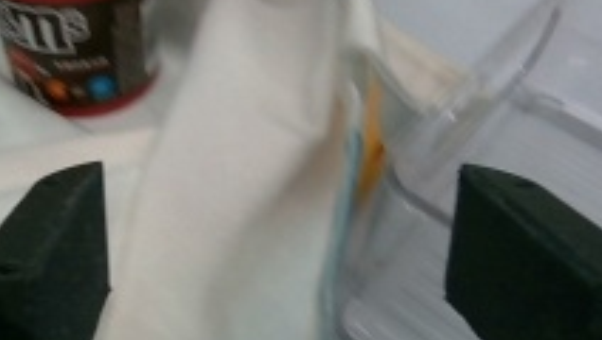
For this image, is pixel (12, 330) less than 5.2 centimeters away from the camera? no
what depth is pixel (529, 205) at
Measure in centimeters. 8.8
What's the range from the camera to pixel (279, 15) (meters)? 0.220
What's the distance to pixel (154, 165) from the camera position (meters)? 0.176
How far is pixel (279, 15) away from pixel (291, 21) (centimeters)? 0.6
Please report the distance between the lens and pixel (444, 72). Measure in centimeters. 28.6
